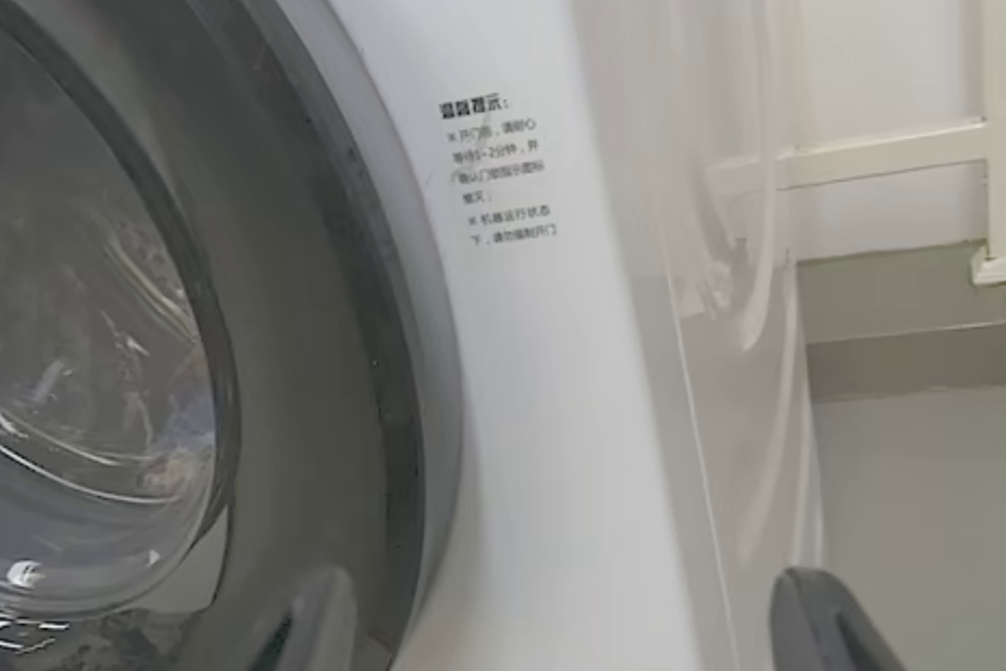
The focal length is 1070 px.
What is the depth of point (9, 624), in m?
0.476
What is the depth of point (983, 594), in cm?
78.5
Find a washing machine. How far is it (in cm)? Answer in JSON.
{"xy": [44, 57], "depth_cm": 31.9}
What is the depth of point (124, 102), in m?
0.307
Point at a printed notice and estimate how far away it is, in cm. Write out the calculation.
Position in the image: (487, 128)
Edges: (486, 94), (511, 245)
Apparent size = √((511 − 486)² + (245 − 94)²) = 153 px
True size ≈ 4.5 cm
Distance = focal length × true size / apparent size = 1070 × 4.5 / 153 = 31.5 cm
